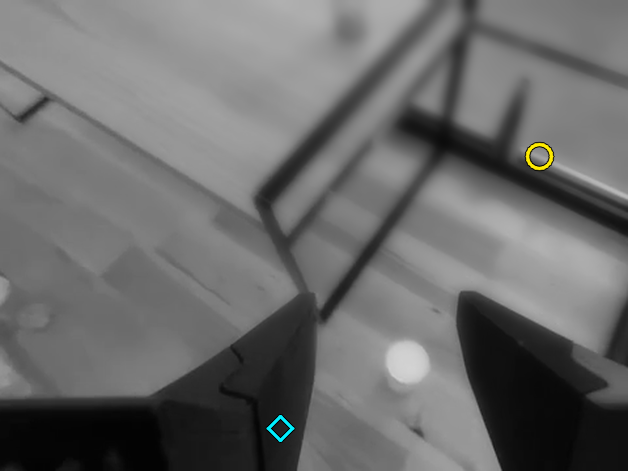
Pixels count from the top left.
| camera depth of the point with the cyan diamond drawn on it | 7.1 cm |
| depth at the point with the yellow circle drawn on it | 38.2 cm |
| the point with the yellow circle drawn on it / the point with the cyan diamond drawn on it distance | 39.5 cm |
